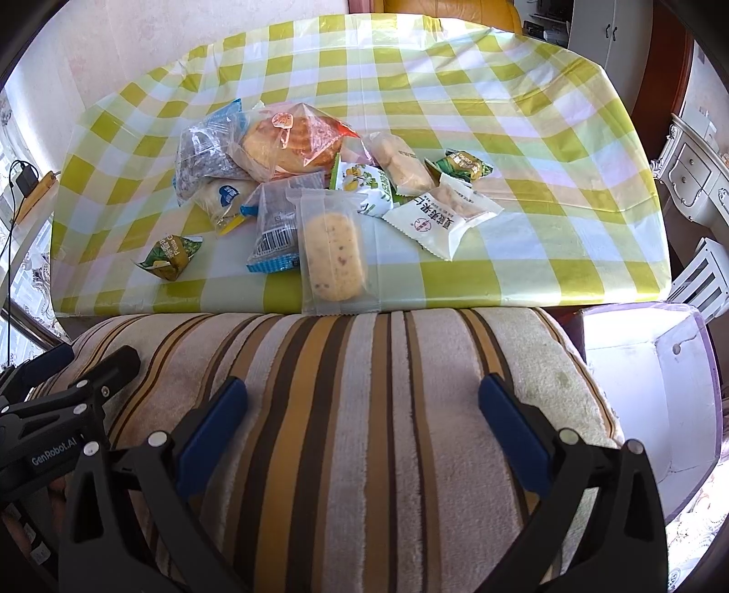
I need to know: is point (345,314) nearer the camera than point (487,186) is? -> Yes
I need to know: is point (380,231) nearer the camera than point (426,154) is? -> Yes
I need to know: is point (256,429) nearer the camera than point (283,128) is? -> Yes
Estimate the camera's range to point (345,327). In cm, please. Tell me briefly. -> Somewhere near 15.0 cm.
